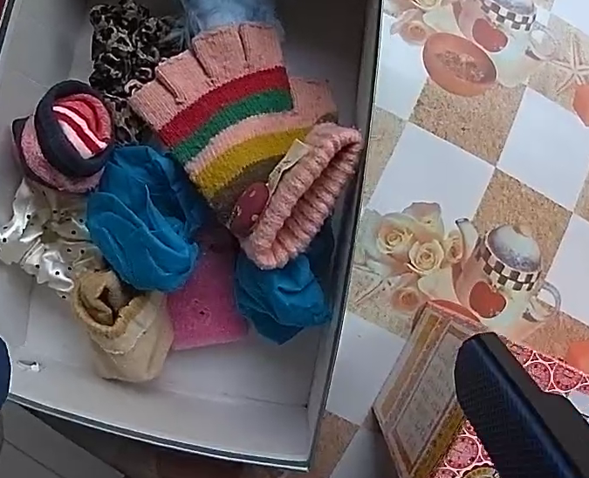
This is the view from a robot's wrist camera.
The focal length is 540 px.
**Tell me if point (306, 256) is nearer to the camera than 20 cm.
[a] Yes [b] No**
b

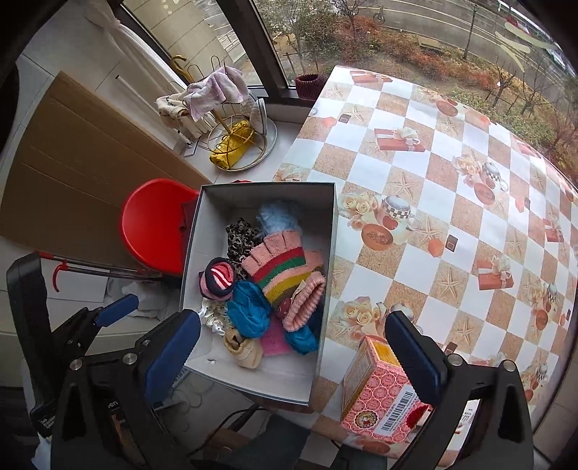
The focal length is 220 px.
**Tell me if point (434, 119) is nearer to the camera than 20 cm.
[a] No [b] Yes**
a

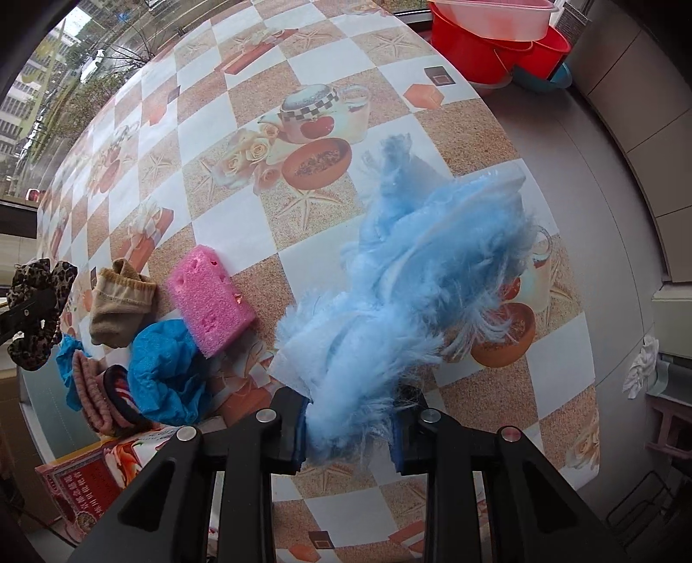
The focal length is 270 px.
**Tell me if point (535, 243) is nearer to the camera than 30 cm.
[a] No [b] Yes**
b

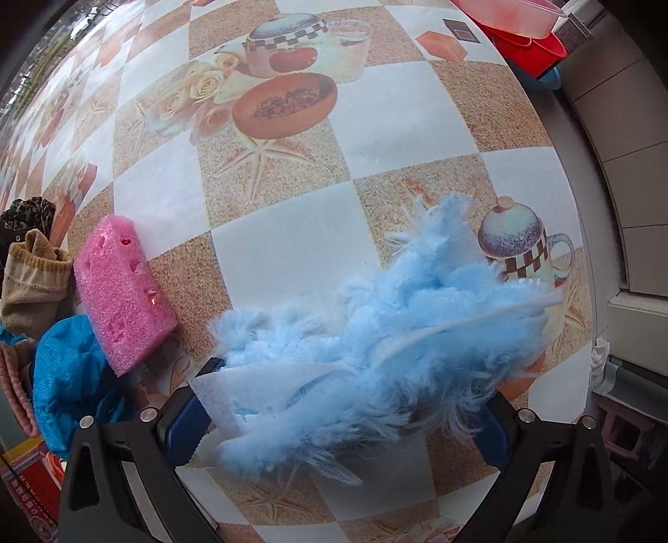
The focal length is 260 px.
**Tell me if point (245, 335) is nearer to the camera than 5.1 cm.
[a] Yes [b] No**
b

